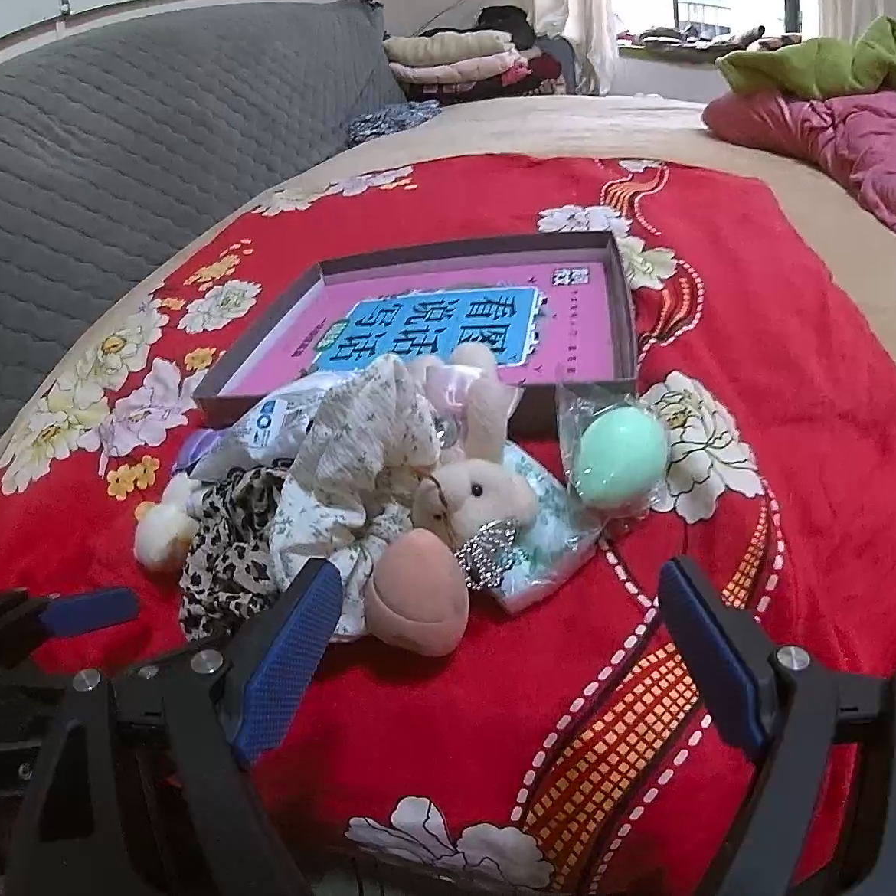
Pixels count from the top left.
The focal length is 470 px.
### Looking at the peach-coloured soft egg-shaped sponge at (416, 602), how wide is it, in centimetres?
3.7 cm

### Estimate depth: the peach-coloured soft egg-shaped sponge at (416, 602). Report lengths in centimetres.
15.3 cm

### Can you estimate how far the red floral plush blanket at (776, 361) is from the peach-coloured soft egg-shaped sponge at (416, 602), in centimetres?
28.1 cm

